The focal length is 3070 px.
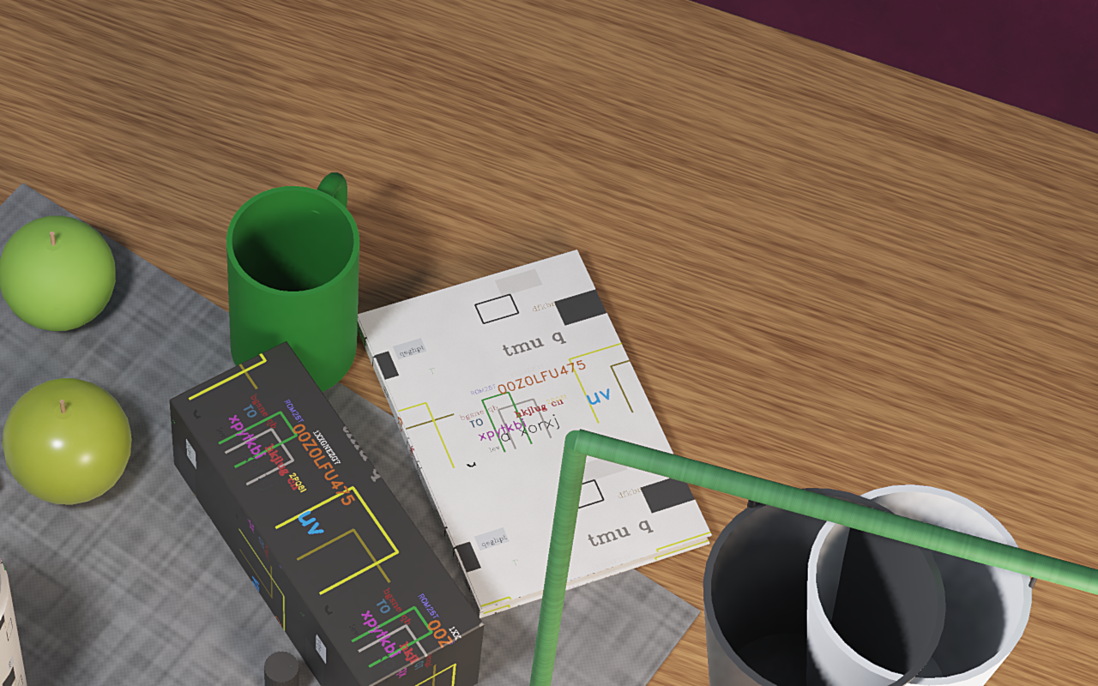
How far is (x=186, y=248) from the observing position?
68.60 inches

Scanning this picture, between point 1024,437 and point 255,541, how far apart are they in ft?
1.444

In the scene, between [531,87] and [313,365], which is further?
[531,87]

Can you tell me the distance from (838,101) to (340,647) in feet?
1.641

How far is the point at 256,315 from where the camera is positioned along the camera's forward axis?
5.346 feet

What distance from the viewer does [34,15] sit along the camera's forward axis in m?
1.822

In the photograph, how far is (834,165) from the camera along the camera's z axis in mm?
1803

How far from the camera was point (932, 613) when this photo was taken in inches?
45.55

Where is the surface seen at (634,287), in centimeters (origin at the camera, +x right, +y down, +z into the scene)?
(4.9, -3.2, 174.9)

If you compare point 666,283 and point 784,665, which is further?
point 666,283

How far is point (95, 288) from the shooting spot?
167.1 centimetres

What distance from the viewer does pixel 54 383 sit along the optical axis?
5.318 feet

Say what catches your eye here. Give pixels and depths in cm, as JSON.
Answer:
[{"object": "box", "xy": [321, 530], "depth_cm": 157.0}, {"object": "cap", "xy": [281, 670], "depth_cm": 157.9}]

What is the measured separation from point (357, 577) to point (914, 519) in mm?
438

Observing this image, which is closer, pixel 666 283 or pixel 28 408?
pixel 28 408

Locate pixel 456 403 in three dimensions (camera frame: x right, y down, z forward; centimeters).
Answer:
(-5.1, 3.3, 168.5)

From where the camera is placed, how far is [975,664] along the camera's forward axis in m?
1.207

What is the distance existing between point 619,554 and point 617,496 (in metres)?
0.035
